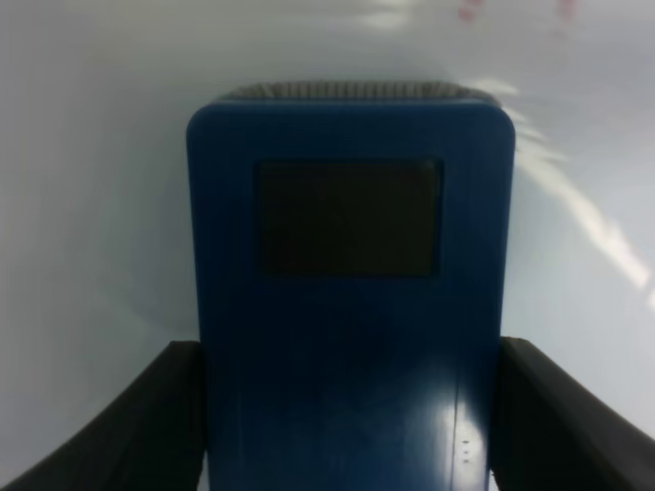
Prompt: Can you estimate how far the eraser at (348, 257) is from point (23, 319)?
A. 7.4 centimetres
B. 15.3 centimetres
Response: A. 7.4 centimetres

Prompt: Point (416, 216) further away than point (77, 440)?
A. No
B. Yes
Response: B. Yes

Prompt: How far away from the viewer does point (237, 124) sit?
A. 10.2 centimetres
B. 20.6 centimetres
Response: A. 10.2 centimetres

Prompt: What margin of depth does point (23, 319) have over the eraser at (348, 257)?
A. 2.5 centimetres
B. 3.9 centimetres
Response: A. 2.5 centimetres

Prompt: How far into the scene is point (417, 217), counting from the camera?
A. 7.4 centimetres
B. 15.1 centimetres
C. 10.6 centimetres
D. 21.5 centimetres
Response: C. 10.6 centimetres

